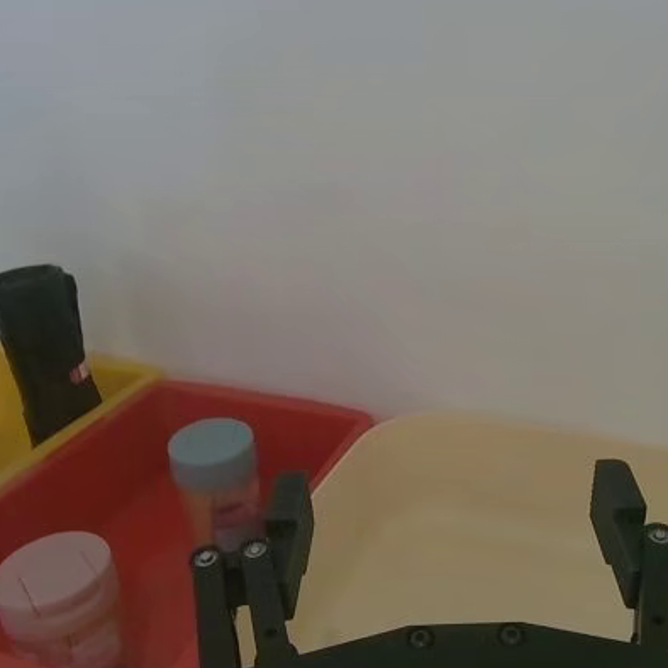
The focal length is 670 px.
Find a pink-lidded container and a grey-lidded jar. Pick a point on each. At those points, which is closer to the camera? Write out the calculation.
Pink-lidded container: pixel (55, 589), depth: about 29.0 cm
Grey-lidded jar: pixel (212, 453), depth: about 38.4 cm
Comparison: 29.0 < 38.4
Closer: pink-lidded container
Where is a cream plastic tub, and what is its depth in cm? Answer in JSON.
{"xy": [453, 514], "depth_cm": 44.7}
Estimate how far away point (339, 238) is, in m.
0.426
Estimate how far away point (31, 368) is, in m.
0.431
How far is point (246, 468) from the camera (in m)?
0.394
